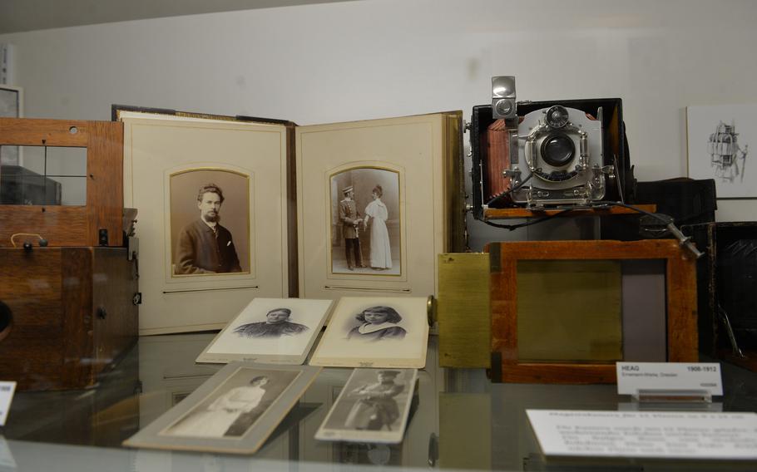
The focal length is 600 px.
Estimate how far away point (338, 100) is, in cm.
88.9
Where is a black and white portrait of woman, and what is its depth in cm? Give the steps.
Pixel: (375, 333)
Endpoints: (319, 343), (427, 324)
Span in pixels = √((427 - 319)² + (343 - 324)²) = 110 px
Actual span ≈ 11.9 cm
Distance from the camera = focal length × actual span / span in pixels = 600 × 11.9 / 110 = 64.9 cm
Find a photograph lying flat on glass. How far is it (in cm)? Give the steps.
Pixel: (230, 410)
Endpoints: (126, 445), (318, 371)
Span in pixels = √((318 - 126)² + (445 - 371)²) = 206 px
Actual span ≈ 16.5 cm
Distance from the camera = focal length × actual span / span in pixels = 600 × 16.5 / 206 = 48.1 cm
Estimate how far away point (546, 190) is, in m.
0.684
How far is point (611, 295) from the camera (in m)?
0.556
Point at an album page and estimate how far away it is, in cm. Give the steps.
Pixel: (205, 217)
Endpoints: (203, 119), (208, 328)
Span in pixels = √((208 - 203)² + (328 - 119)²) = 209 px
Actual span ≈ 26.9 cm
Distance from the camera = focal length × actual span / span in pixels = 600 × 26.9 / 209 = 77.2 cm
